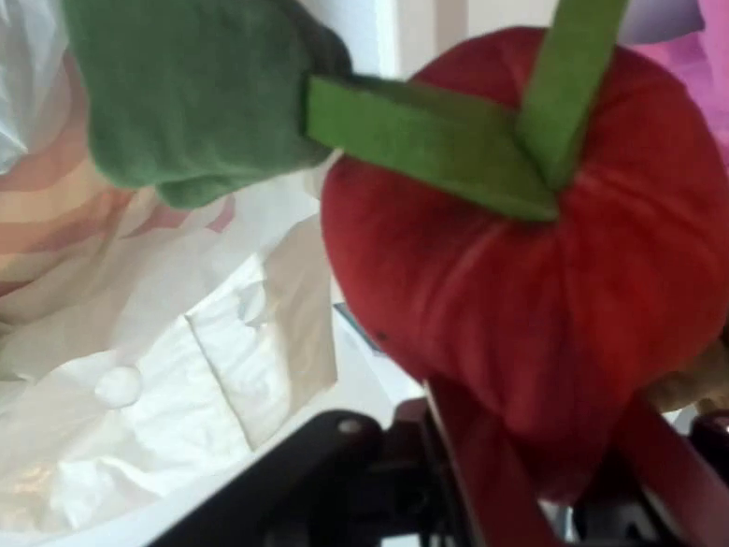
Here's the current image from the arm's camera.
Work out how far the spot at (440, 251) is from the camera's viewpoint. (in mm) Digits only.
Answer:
116
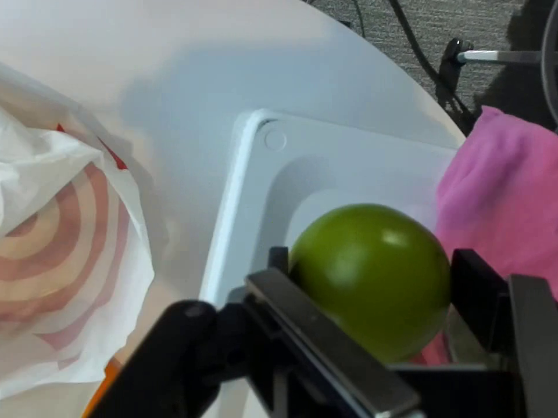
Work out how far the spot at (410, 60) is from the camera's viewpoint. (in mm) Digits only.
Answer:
1192
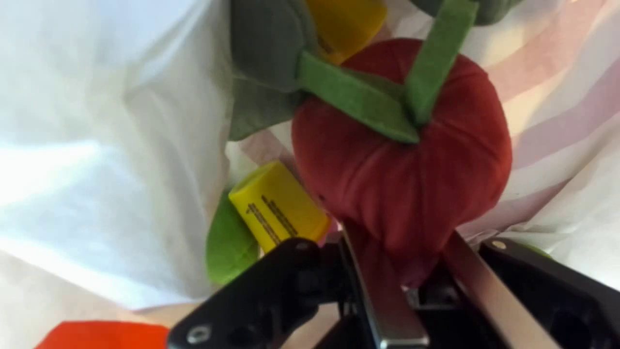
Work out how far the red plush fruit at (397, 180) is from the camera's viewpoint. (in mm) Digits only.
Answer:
107
